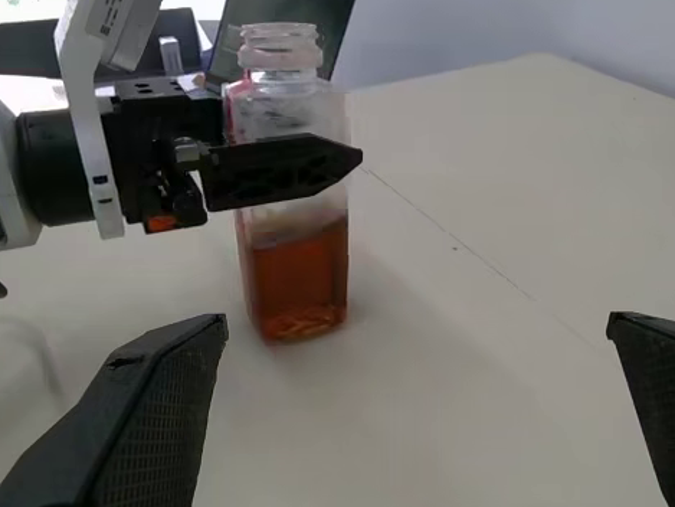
Input: Now determine: pixel [387, 281] or the amber drink near [294, 280], which is farther from the camera? Answer in a sentence.
Output: Pixel [387, 281] is further away.
Input: Now determine: pixel [174, 307] or pixel [301, 160], which is farther from the camera? Answer in a sentence.
Output: Pixel [174, 307] is further away.
Input: Now determine: pixel [95, 15] or pixel [356, 316], which is farther from the camera? Answer in a sentence.
Output: Pixel [356, 316] is further away.
Input: Now determine: pixel [6, 416] or pixel [363, 476], which is farther from the camera? Answer in a sentence.
Output: Pixel [6, 416] is further away.
